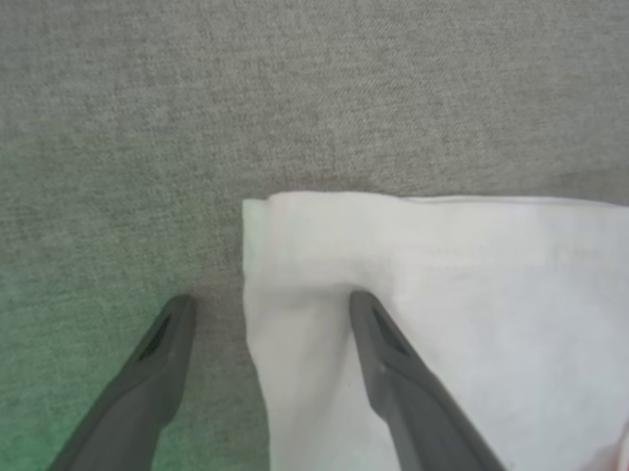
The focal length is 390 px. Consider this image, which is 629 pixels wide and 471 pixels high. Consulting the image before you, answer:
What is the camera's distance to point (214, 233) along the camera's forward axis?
0.099m

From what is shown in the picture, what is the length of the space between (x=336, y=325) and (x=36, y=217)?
0.078 metres

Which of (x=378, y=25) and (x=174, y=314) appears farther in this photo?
(x=378, y=25)

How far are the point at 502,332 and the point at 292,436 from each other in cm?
6.2

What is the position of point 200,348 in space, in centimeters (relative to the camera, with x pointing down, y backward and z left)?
(2.9, -9.6, 2.9)

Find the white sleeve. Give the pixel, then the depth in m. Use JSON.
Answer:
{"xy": [487, 322], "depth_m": 0.108}

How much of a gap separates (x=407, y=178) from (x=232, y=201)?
1.97 inches

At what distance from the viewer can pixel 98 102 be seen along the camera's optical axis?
0.091 meters

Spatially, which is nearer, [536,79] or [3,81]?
[3,81]

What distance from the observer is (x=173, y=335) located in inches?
3.18

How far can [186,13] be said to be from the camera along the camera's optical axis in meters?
0.099

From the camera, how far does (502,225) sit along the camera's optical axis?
0.112 meters

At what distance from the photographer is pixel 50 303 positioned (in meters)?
0.085

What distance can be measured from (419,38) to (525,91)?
0.038 m

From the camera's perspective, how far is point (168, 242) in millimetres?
96

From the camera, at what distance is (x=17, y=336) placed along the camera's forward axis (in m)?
0.084

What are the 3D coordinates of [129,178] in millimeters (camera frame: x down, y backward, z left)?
(-15, -93, 47)
